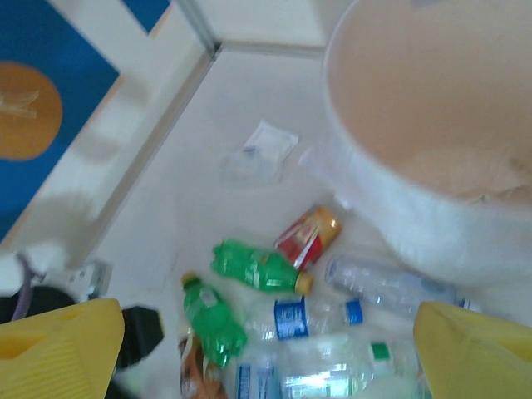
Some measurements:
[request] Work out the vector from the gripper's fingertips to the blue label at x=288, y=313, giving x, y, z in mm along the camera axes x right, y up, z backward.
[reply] (30, -115, -331)
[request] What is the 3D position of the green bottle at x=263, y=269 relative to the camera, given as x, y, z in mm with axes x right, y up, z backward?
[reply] (-2, -99, -462)
